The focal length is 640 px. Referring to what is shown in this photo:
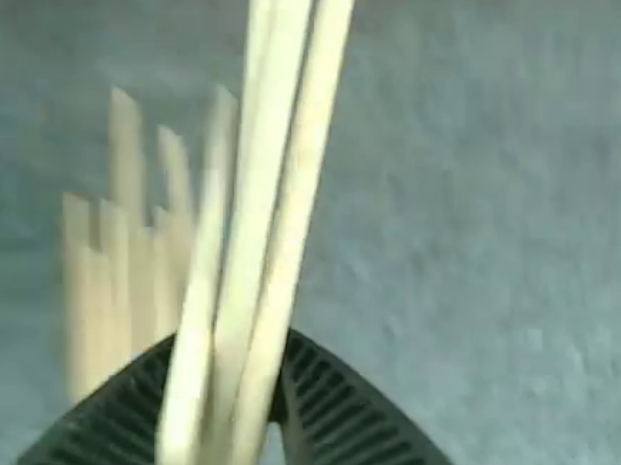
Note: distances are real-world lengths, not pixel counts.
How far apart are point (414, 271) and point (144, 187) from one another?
105mm

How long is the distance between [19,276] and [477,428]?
174mm

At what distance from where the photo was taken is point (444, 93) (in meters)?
0.252

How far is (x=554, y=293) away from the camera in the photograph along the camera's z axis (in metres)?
0.243

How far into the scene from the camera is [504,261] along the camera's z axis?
24.4 cm

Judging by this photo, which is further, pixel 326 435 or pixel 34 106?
pixel 34 106

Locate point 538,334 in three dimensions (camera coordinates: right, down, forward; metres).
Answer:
(0.083, 0.037, 0.241)

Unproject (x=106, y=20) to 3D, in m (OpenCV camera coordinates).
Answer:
(-0.080, -0.083, 0.246)

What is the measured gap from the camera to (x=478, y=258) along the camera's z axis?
0.243m

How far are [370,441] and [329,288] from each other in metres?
0.144

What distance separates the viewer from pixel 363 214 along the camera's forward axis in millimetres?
243

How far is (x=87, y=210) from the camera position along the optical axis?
0.236 meters

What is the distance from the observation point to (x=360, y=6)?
10.02 inches

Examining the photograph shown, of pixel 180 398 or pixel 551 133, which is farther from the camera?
pixel 551 133

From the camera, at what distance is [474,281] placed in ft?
0.794

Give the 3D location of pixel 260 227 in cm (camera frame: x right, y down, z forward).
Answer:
(-0.9, -0.1, 11.0)

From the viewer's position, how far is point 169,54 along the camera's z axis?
246mm

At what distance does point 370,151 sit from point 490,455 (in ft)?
0.385

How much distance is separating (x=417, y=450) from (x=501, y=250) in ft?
0.538

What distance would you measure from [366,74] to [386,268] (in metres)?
0.076

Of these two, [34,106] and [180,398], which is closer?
[180,398]
